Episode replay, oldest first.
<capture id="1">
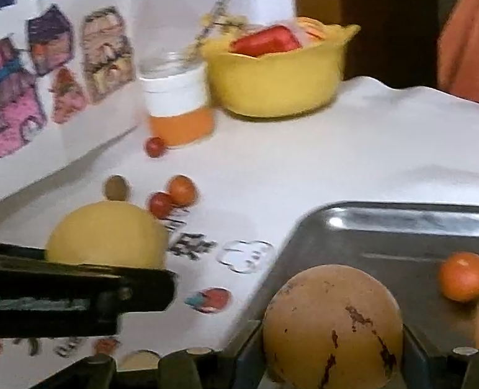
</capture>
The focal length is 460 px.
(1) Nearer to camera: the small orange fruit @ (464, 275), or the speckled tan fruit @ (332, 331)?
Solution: speckled tan fruit
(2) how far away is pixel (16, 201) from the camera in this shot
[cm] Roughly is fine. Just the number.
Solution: 45
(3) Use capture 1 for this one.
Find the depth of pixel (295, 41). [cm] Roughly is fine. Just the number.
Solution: 54
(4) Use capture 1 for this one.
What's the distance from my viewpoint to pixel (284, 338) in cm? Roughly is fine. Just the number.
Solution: 13
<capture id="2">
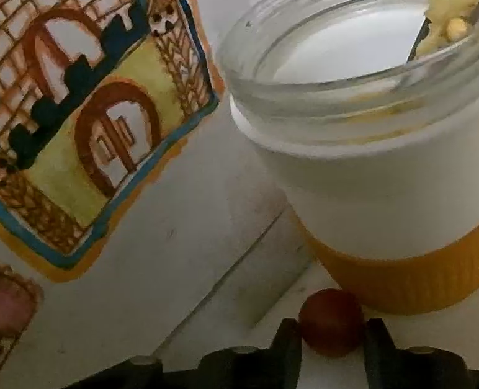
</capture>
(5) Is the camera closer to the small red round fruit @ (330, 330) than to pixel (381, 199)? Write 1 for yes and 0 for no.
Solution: 0
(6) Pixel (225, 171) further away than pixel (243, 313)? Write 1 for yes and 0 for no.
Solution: 0
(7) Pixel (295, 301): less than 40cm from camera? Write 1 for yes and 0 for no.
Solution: 1
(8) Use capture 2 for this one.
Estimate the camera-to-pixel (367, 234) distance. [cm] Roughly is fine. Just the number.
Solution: 13
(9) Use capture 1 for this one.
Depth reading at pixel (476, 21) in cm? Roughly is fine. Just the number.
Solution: 73
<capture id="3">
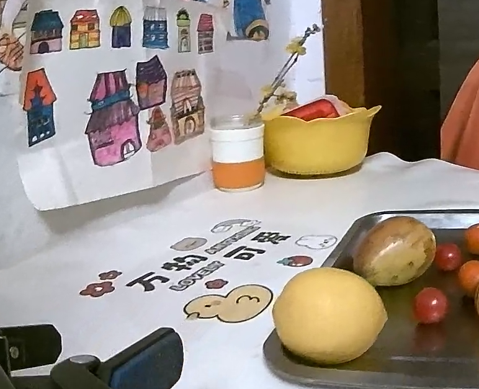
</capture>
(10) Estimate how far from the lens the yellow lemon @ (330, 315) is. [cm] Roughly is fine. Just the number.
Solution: 24
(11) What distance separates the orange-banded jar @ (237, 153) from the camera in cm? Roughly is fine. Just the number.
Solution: 68
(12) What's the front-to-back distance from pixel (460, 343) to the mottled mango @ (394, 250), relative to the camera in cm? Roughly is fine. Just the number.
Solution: 7
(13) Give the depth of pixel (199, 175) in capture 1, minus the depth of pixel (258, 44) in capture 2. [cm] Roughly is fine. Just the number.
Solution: 36
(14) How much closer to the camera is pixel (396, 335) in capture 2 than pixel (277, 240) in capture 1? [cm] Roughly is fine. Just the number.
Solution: 21
